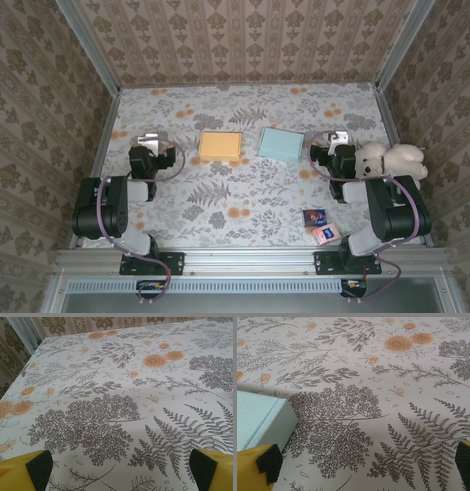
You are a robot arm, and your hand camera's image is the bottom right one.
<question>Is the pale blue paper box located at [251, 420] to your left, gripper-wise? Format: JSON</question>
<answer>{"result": true}</answer>
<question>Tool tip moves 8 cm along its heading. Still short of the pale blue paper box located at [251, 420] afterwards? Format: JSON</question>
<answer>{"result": false}</answer>
